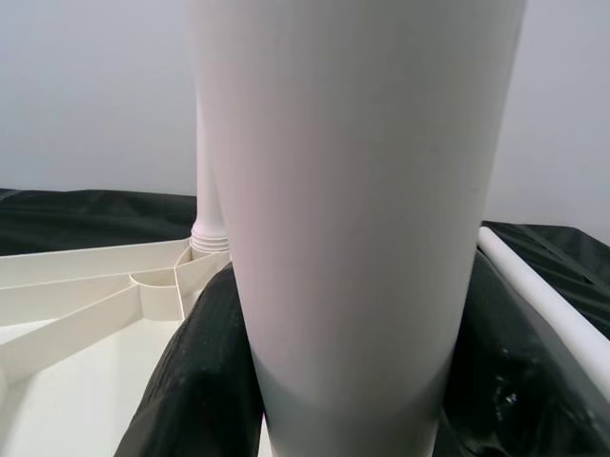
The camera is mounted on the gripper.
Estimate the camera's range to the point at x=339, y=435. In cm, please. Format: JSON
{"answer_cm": 6.1}
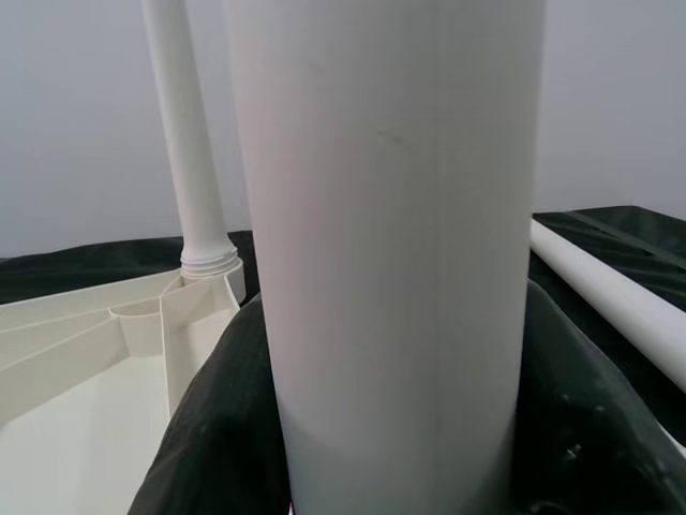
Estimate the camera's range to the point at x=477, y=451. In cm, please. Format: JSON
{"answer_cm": 5.8}
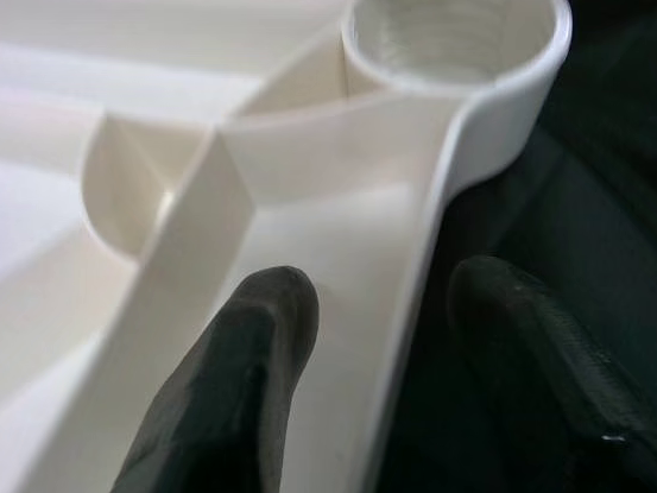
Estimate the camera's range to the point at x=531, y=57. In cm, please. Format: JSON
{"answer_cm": 12.9}
